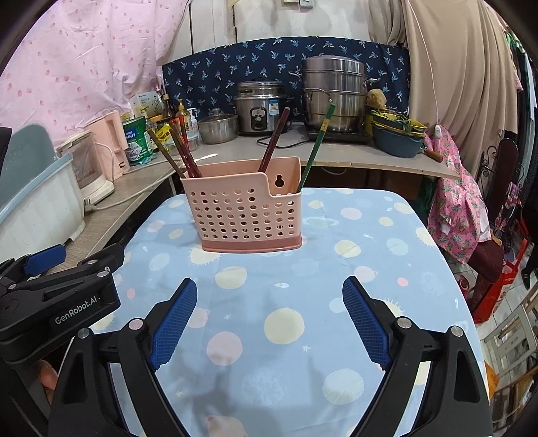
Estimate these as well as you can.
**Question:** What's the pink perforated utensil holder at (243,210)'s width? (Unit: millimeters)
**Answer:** 179 millimeters.

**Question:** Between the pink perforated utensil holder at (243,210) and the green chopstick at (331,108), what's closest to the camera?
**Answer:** The green chopstick.

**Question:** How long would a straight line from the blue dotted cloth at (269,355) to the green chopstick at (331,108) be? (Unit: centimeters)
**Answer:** 31.5 centimeters.

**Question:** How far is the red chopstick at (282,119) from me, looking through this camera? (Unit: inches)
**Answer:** 9.4 inches.

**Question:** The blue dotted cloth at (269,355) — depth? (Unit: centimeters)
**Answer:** 21.9 centimeters.

